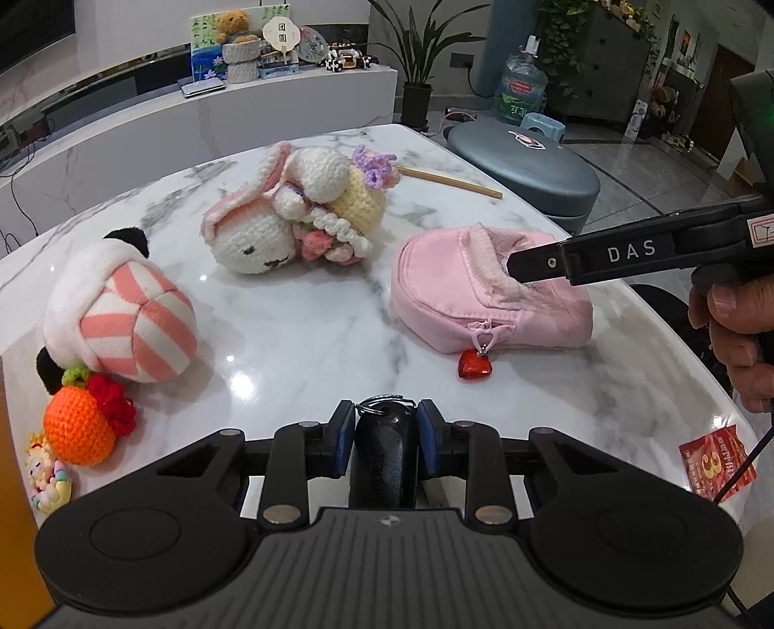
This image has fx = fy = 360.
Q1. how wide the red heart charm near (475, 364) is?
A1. 1.9 cm

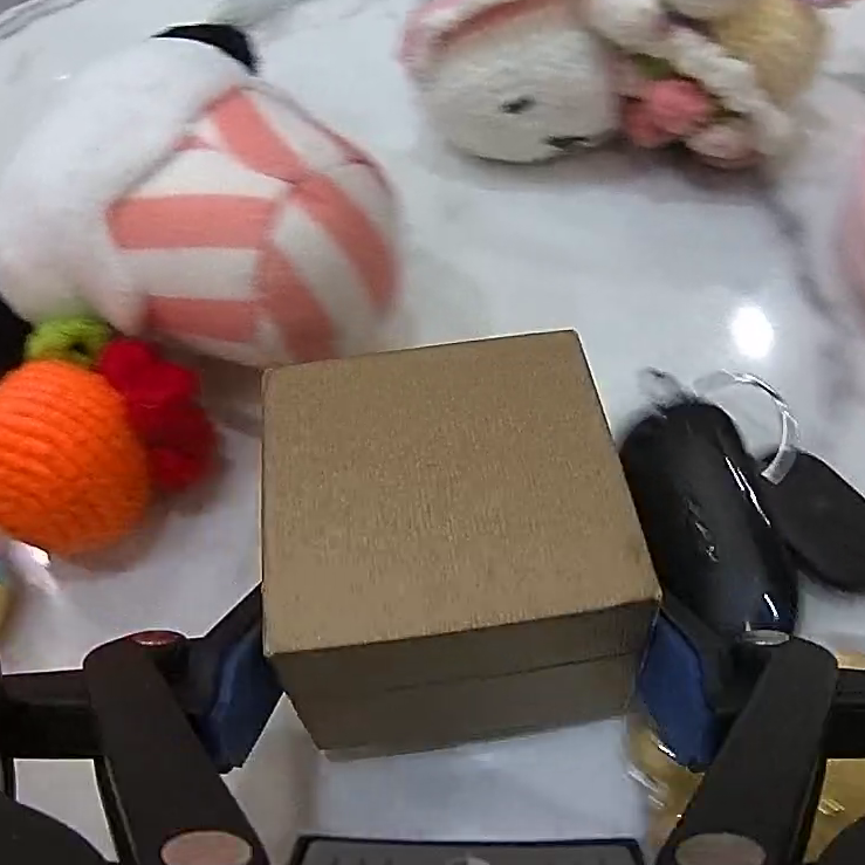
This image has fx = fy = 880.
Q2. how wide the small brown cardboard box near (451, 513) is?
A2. 5.4 cm

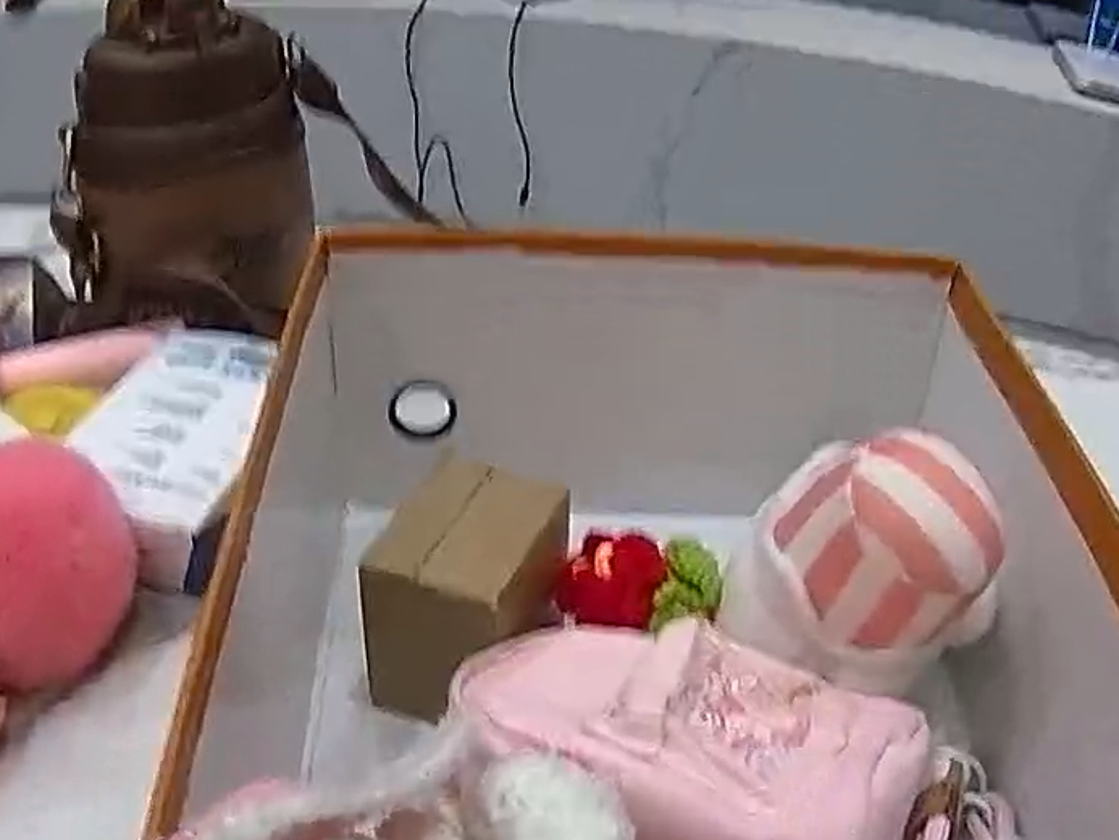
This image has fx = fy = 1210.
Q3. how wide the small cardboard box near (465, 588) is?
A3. 5.6 cm

